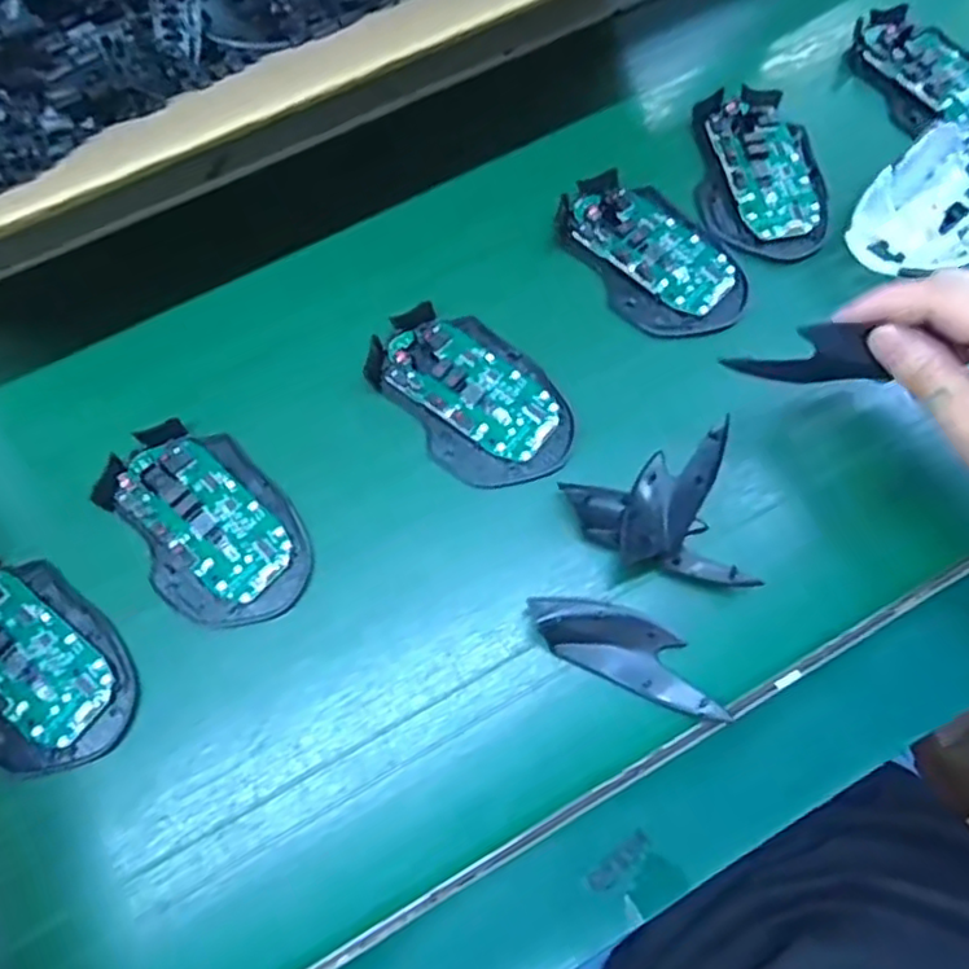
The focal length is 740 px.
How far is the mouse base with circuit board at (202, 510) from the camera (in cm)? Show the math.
Opposite edges: (134, 433), (294, 605)
Actual span ≈ 11.7 cm
Span in the image = √((294 - 134)² + (605 - 433)²) = 235 px
Distance from the camera = focal length · actual span / span in the image = 740 · 11.7 / 235 = 36.8 cm
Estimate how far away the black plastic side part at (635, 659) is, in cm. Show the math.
Opposite edges: (532, 623), (731, 717)
Actual span ≈ 10.4 cm
Span in the image = √((731 - 532)² + (717 - 623)²) = 220 px
Distance from the camera = focal length · actual span / span in the image = 740 · 10.4 / 220 = 35.0 cm
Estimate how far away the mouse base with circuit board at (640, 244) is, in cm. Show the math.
Opposite edges: (564, 194), (727, 329)
Actual span ≈ 12.1 cm
Span in the image = √((727 - 564)² + (329 - 194)²) = 212 px
Distance from the camera = focal length · actual span / span in the image = 740 · 12.1 / 212 = 42.2 cm
